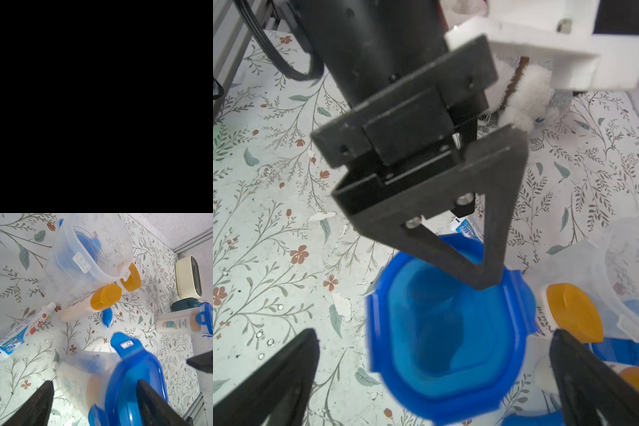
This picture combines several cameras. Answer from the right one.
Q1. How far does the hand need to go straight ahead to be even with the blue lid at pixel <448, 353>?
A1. 0.019 meters.

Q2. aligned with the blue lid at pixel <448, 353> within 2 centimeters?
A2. No.

